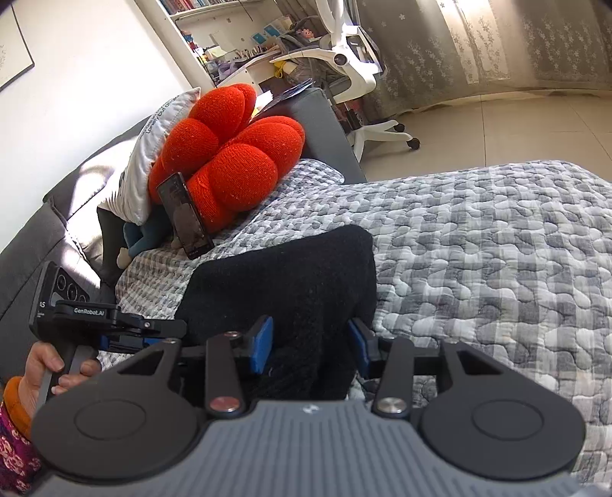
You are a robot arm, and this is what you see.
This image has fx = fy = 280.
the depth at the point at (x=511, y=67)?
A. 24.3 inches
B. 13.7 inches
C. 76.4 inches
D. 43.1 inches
D
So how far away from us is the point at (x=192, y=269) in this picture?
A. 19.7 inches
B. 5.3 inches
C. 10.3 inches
A
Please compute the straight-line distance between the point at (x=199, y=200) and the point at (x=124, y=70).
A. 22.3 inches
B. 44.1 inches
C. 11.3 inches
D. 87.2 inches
B
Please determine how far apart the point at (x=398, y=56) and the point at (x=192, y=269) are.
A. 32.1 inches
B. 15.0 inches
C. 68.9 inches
C
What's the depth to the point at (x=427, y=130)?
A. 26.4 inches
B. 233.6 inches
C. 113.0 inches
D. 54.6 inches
D
